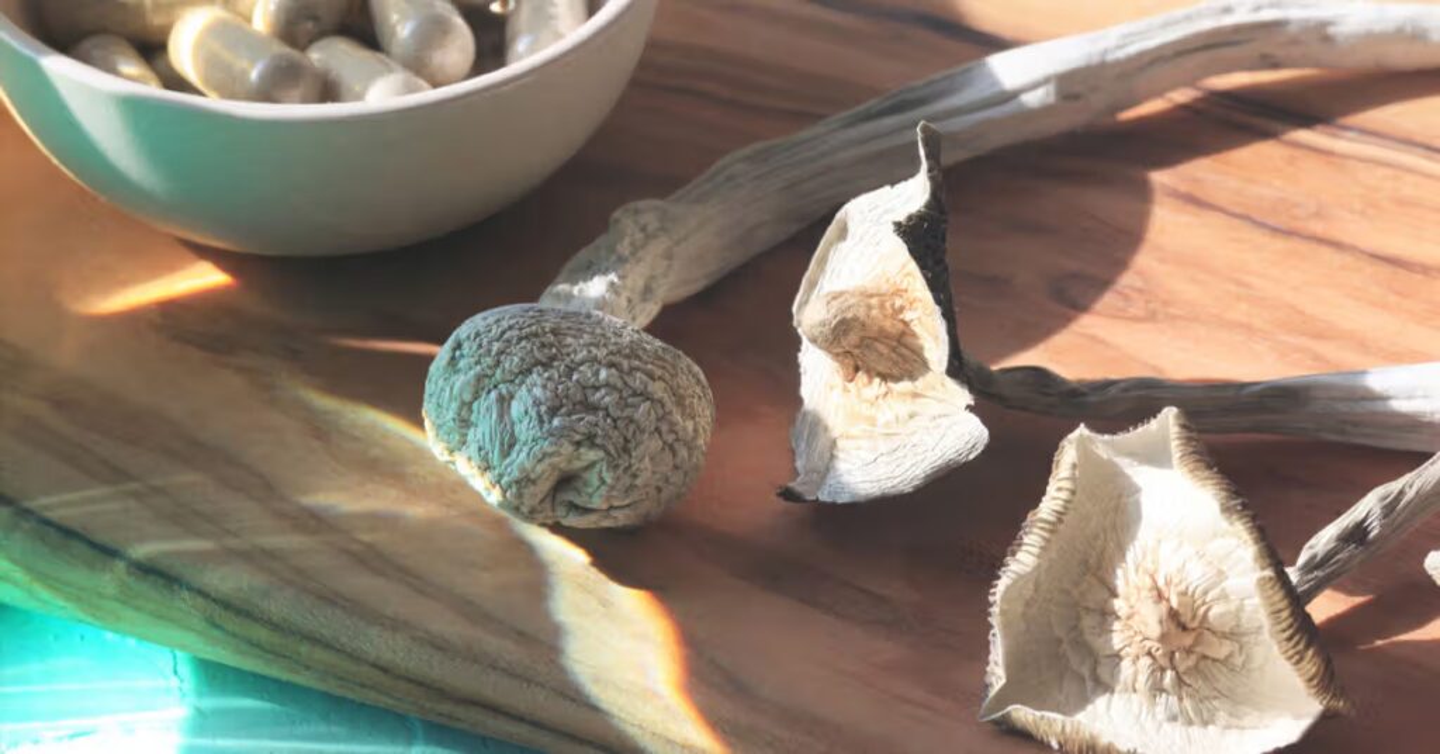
What is the distance between the dried mushroom cap at pixel (881, 349) and the capsule at pixel (360, 72), measured point to point?
Answer: 7.2cm.
At what distance from the camera does the dried mushroom cap at pixel (881, 349) appear?
Answer: 32.7cm.
From end to end, how long is the dried mushroom cap at pixel (881, 349)?
Answer: 4.3cm.
